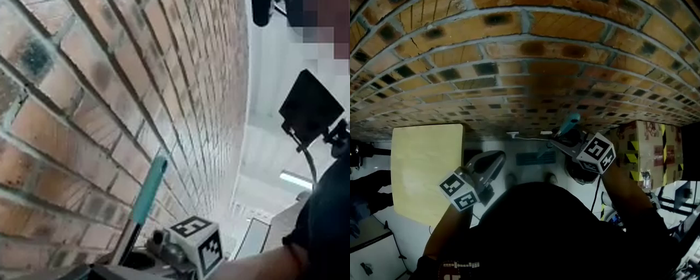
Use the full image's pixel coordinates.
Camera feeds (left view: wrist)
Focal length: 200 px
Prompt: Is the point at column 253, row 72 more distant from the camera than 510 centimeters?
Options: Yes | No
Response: No

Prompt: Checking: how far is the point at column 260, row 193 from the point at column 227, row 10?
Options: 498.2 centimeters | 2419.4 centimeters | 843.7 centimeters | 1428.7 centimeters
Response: 498.2 centimeters

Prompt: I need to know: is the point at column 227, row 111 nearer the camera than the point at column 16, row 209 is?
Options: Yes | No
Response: No

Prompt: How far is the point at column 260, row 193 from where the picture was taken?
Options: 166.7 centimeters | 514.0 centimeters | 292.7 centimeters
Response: 514.0 centimeters

